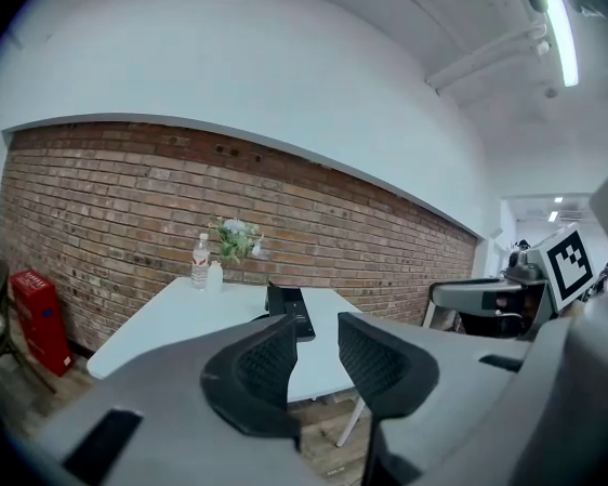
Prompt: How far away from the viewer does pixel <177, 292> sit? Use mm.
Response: The camera is 543 millimeters from pixel <177, 292>.

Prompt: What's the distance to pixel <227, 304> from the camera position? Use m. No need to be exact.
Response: Approximately 0.57 meters.

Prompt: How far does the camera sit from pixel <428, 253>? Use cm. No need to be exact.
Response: 128 centimeters.

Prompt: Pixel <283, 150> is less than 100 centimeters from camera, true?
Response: Yes

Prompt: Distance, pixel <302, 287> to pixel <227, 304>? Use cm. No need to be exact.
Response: approx 43 centimeters

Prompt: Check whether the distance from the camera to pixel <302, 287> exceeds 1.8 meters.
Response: No

